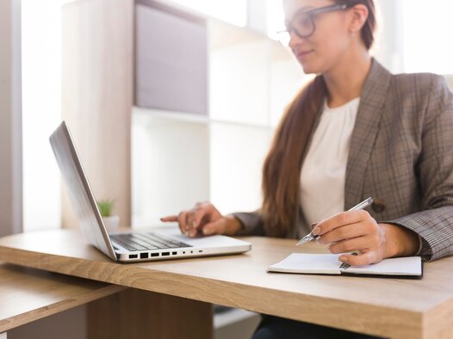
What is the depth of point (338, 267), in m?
0.664
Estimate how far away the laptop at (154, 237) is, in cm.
82.1
